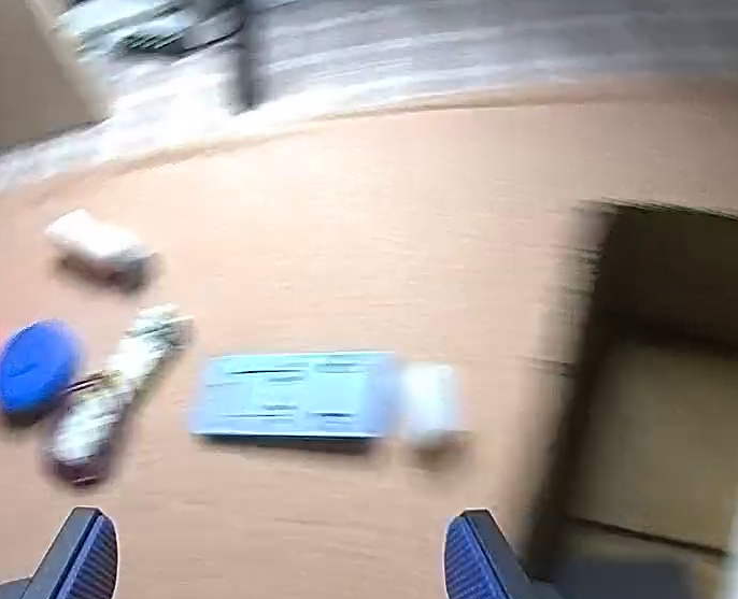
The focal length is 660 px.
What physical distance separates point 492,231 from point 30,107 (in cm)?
33.3

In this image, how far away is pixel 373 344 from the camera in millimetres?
250

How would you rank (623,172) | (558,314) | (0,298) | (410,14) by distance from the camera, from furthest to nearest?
(410,14) → (0,298) → (623,172) → (558,314)

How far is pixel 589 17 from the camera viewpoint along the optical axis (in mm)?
338

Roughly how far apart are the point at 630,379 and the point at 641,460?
0.029m

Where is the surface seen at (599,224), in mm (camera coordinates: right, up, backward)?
(72, 24, -199)

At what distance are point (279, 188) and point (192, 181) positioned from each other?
0.173 feet

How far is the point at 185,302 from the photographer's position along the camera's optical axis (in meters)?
0.285

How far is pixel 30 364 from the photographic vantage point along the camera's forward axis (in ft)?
0.918

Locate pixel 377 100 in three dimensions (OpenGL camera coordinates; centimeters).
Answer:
(0.6, 10.2, -33.3)

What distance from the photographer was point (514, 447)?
21.5 centimetres

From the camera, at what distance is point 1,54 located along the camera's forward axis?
377mm

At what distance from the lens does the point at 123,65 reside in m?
0.435

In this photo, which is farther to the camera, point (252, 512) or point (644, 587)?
point (252, 512)

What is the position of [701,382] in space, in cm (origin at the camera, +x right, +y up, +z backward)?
(11.5, -2.6, -20.6)

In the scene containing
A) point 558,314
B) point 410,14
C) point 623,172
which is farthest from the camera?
point 410,14

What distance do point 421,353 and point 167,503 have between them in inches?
4.33

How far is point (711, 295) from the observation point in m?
0.206

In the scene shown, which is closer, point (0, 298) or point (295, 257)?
point (295, 257)

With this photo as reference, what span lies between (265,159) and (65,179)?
13.6cm

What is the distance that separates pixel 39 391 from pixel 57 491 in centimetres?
5.0

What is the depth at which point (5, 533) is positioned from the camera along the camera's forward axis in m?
0.240

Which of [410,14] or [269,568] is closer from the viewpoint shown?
[269,568]
